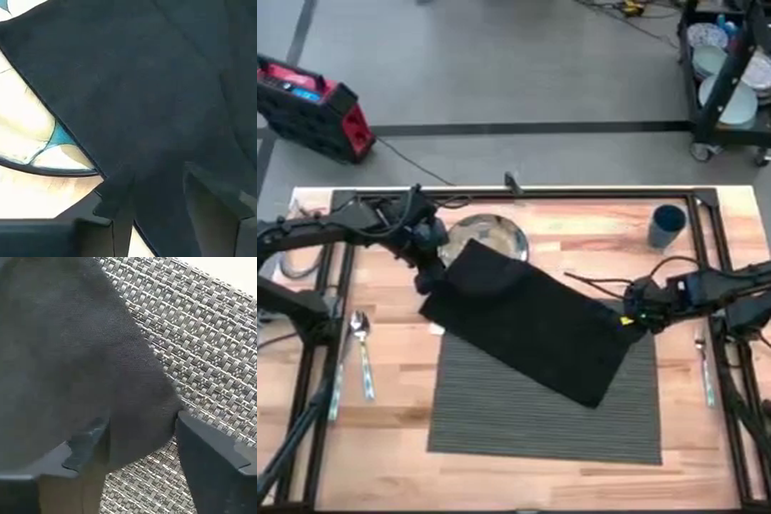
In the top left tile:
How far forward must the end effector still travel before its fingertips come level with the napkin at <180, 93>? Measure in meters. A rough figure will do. ~0.08 m
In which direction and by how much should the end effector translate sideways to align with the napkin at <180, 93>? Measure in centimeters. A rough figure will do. right 2 cm
